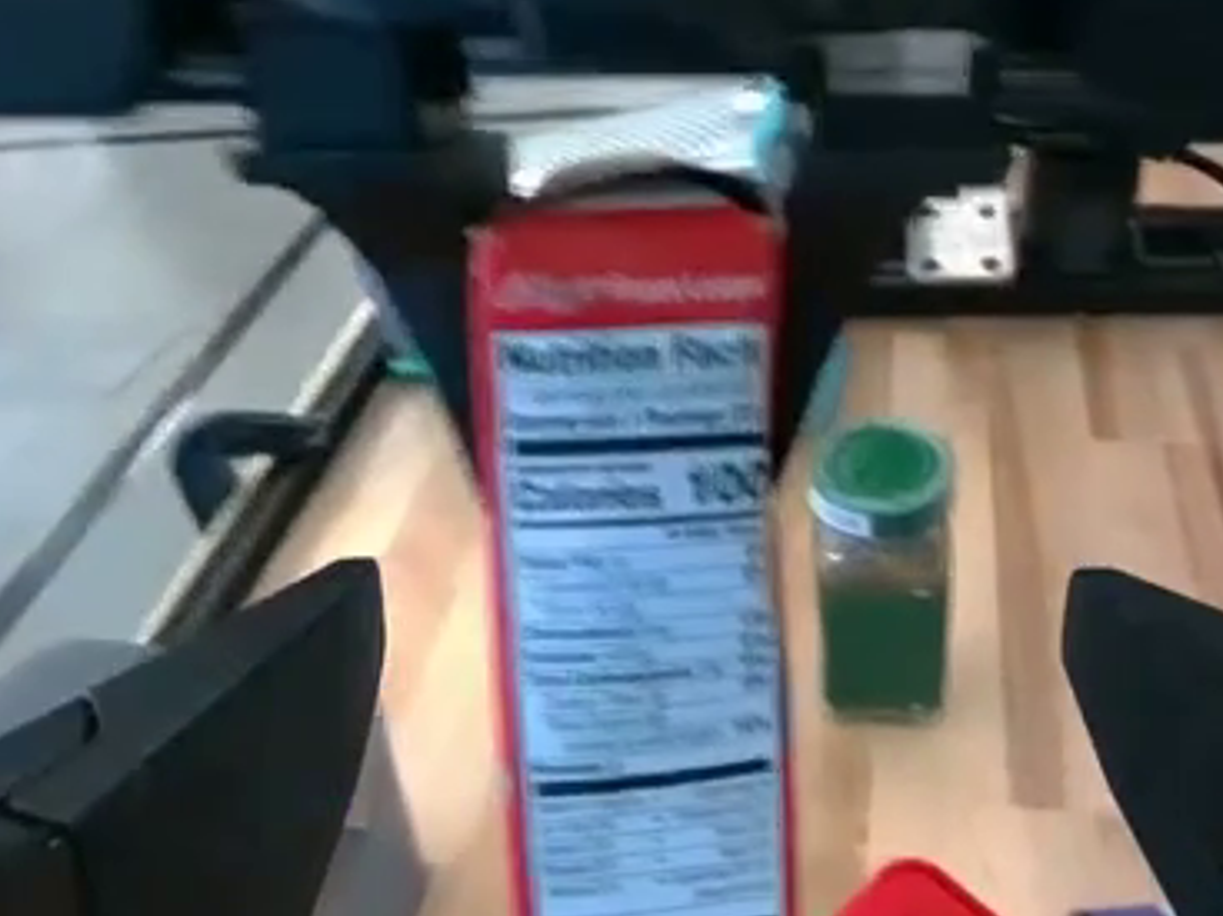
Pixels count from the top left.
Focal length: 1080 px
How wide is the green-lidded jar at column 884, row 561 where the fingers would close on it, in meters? It measures about 0.040 meters.
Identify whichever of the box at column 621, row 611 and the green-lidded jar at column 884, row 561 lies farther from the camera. My answer is the green-lidded jar.
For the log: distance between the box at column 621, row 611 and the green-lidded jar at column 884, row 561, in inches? Around 7.9 inches.
